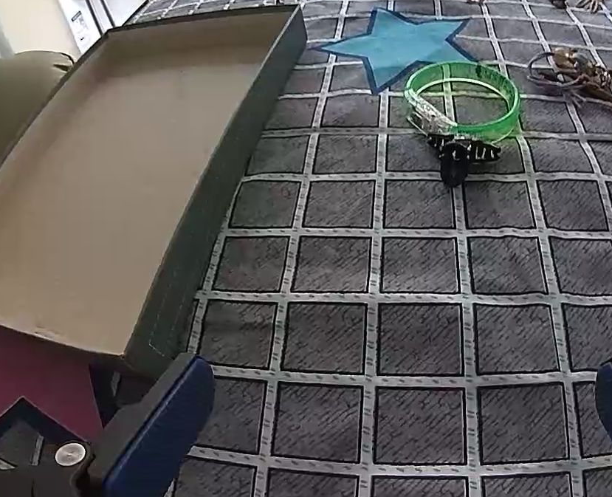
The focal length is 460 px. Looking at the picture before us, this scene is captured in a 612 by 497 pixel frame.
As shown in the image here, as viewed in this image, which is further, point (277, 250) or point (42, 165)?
point (42, 165)

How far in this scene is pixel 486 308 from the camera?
0.194 meters

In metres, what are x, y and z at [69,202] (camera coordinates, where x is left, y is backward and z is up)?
(0.171, -0.293, 0.030)

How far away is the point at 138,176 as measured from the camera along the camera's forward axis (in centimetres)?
29.1

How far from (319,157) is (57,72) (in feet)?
1.780

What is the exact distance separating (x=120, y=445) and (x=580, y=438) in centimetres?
16.9

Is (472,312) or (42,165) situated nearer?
(472,312)

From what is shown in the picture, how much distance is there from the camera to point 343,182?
0.256 metres

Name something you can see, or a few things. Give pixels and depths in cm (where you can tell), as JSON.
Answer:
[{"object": "green bangle", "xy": [462, 97]}, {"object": "small black clip", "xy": [458, 154], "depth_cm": 23.5}]

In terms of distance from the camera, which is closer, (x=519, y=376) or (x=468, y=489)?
(x=468, y=489)

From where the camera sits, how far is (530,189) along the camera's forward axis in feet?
0.743

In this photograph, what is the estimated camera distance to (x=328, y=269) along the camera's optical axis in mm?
224

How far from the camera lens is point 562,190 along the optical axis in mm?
221

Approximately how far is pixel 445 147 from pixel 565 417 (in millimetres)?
156

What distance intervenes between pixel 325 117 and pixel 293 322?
5.62 inches

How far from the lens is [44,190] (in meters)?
0.308

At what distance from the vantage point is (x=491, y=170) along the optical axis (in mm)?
240

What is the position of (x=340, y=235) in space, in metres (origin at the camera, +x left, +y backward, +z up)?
(-0.018, -0.235, 0.006)
